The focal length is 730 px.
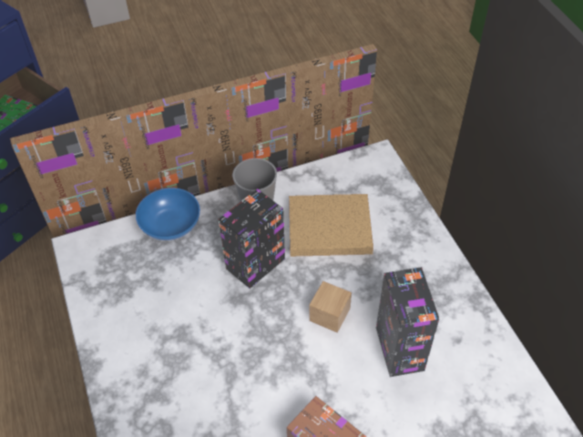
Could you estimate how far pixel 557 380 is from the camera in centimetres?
158.9

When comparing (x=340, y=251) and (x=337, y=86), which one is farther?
(x=337, y=86)

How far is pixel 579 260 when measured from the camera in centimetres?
137.4

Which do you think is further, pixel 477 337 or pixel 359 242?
pixel 359 242

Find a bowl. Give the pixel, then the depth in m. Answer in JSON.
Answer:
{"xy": [168, 214], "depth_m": 1.461}

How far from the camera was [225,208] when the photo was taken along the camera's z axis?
1.473 m

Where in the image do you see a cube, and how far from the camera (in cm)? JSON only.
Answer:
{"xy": [330, 306], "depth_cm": 126.2}

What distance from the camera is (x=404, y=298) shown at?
3.699ft

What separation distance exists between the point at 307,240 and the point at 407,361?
0.315 meters

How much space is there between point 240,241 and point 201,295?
0.160 meters

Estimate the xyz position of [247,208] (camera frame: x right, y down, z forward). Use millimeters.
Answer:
(-77, -17, 1272)

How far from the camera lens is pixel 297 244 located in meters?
1.384

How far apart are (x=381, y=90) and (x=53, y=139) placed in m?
1.686

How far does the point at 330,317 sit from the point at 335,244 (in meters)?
0.172

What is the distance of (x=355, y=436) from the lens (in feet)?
3.595

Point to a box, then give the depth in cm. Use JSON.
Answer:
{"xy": [330, 225], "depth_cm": 141.1}

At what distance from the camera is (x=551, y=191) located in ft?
4.580

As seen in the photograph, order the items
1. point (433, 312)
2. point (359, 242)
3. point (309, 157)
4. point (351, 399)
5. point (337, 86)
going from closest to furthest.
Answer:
point (433, 312) → point (351, 399) → point (359, 242) → point (337, 86) → point (309, 157)

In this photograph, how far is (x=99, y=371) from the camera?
125.4 cm

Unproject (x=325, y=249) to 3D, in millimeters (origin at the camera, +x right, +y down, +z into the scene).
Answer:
(65, 60, 1381)
